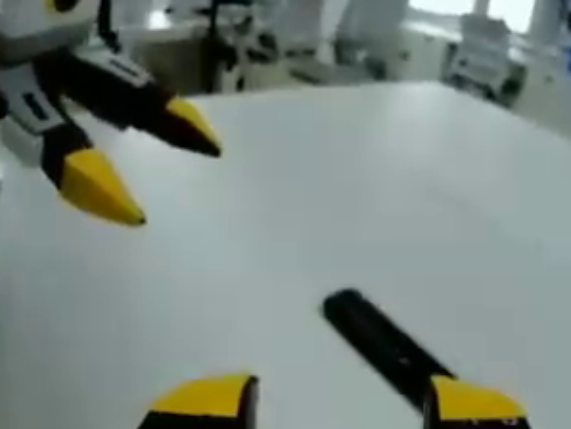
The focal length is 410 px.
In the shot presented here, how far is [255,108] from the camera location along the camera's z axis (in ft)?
2.558

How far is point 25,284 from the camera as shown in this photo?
328mm

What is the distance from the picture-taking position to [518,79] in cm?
251.8

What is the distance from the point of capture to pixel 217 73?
89.58 inches

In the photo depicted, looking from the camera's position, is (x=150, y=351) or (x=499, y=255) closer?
(x=150, y=351)

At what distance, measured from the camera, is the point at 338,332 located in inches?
12.74

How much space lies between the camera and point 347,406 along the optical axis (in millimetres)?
263

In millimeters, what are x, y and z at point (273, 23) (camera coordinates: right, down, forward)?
(-98, -1156, 2283)

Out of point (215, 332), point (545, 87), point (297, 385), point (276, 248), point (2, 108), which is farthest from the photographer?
point (545, 87)

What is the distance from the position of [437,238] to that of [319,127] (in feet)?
1.163

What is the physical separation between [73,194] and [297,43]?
2.659m

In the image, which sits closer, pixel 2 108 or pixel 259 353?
pixel 2 108

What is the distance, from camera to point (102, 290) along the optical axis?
340 mm

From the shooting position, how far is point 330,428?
24.8 cm

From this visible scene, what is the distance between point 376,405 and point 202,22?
227.6 cm

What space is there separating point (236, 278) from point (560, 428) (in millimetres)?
309

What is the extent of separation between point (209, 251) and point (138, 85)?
0.202 meters

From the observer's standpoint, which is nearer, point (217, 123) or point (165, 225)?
point (165, 225)

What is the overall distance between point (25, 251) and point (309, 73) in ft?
7.382

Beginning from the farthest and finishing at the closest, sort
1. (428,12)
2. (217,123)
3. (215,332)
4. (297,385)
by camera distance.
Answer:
(428,12) → (217,123) → (215,332) → (297,385)

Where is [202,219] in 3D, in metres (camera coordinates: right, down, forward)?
(-0.093, 0.006, 0.447)

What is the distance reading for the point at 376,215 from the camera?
18.90 inches

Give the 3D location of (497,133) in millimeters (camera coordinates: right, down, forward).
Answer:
(475, -179, 812)
